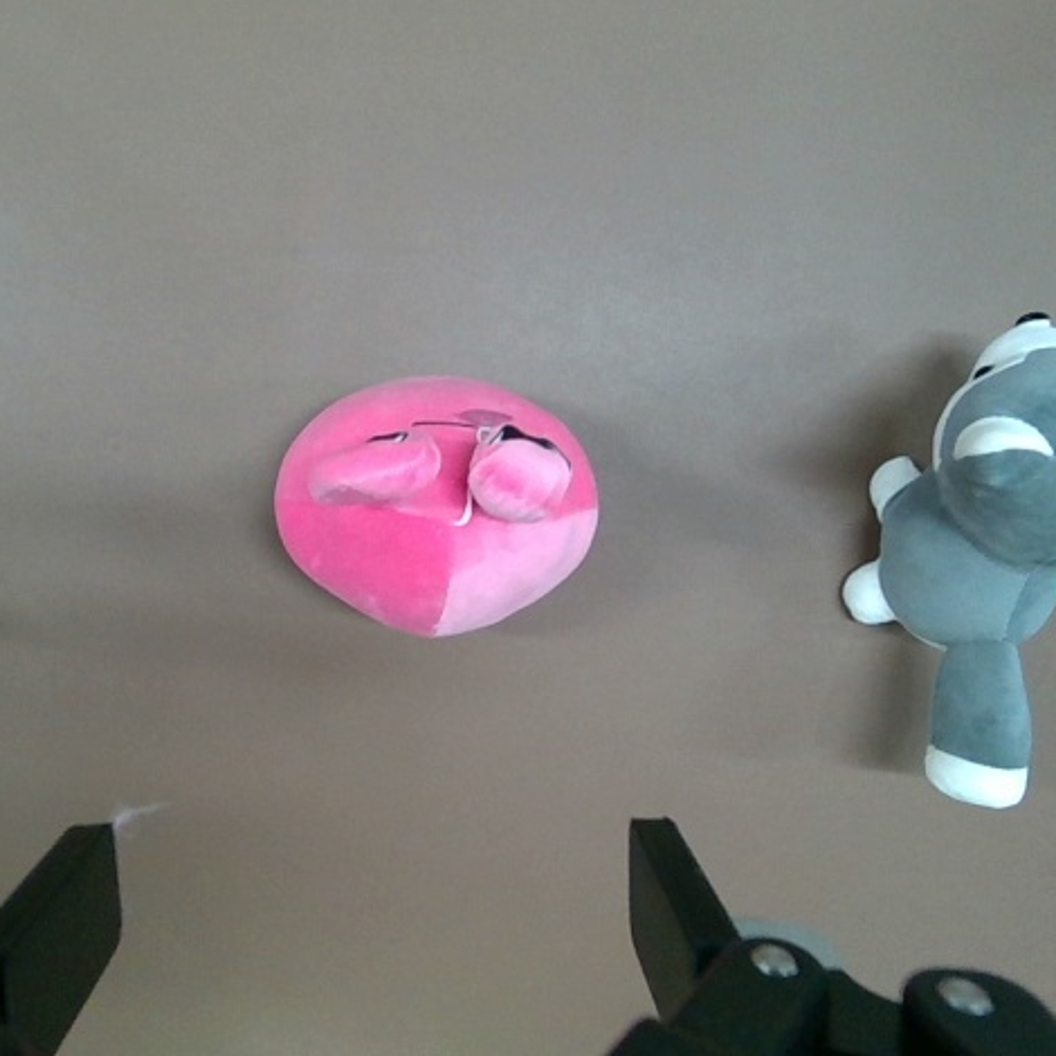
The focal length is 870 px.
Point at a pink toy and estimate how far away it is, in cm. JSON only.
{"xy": [441, 517], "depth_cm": 43.7}
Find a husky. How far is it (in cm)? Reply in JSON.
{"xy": [1000, 529], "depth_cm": 45.3}
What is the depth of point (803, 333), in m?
0.56
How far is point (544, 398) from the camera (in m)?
0.58
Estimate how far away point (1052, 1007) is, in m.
0.61
